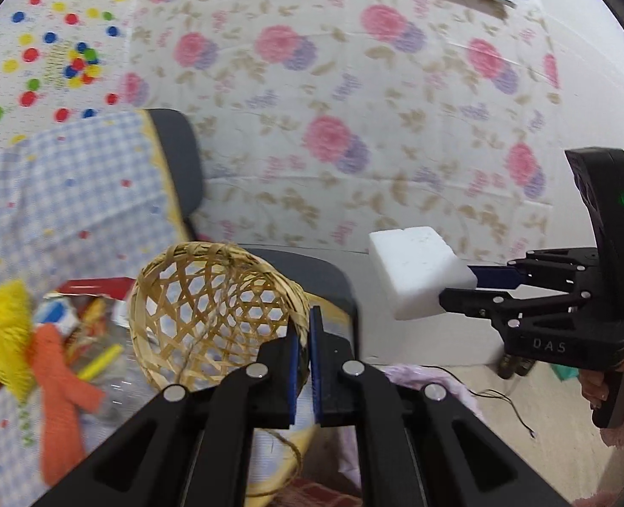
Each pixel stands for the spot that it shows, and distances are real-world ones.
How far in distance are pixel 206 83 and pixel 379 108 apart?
17.30 inches

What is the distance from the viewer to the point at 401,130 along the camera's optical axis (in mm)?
515

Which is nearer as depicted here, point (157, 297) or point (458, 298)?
point (157, 297)

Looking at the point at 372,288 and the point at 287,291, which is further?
the point at 372,288

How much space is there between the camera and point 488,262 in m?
0.59

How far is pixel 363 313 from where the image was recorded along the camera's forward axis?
732 millimetres

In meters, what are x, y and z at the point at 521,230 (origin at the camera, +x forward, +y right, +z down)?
(0.539, 0.565, -0.063)

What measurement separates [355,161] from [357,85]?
18.1 cm

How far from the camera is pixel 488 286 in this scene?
0.17 m

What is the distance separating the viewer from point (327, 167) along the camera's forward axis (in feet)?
1.92

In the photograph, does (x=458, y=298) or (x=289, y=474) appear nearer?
(x=458, y=298)

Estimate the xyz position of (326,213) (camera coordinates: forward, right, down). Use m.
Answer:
(0.631, 0.035, -0.096)

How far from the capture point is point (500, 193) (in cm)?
51.7

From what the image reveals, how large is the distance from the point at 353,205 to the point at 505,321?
0.52 m

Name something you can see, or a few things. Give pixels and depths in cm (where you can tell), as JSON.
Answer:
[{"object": "thin wire", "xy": [495, 398]}, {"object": "small woven bamboo basket", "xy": [214, 305]}, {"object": "yellow net", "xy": [1, 330]}, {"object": "wall", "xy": [388, 138], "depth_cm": 52.9}]

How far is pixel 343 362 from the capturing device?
85mm

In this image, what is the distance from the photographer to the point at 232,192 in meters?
0.65

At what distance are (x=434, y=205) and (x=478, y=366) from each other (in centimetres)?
63.1
